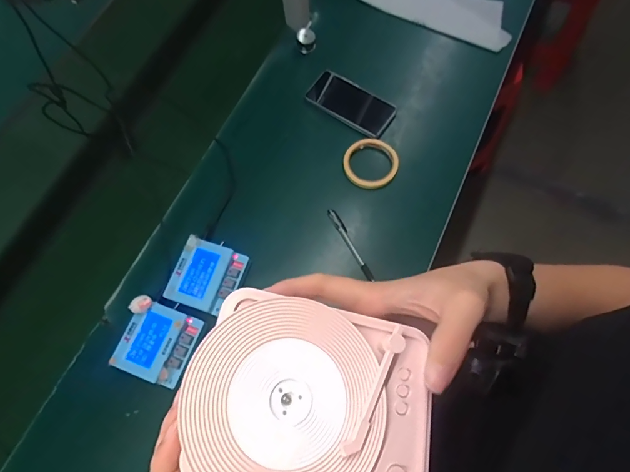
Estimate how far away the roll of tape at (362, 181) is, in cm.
67.8
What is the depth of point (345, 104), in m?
0.71
